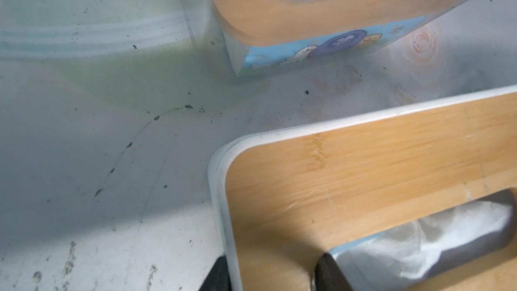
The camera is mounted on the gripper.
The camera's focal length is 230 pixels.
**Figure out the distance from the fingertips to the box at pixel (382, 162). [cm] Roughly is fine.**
6

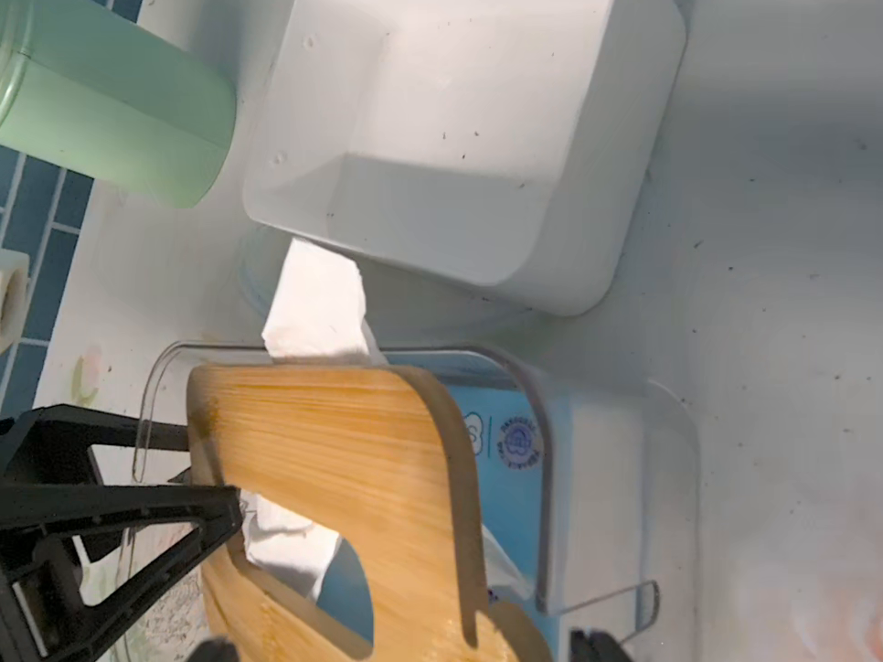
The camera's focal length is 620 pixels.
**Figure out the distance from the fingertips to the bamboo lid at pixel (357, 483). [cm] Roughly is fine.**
6

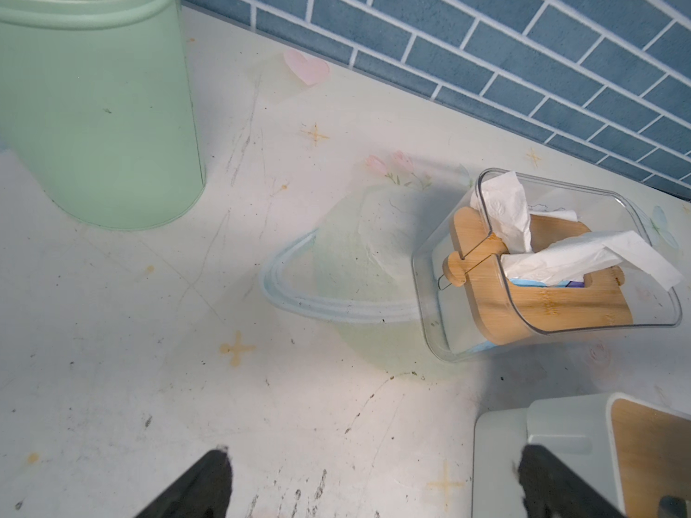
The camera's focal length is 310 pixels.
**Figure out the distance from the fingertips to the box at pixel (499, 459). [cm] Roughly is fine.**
18

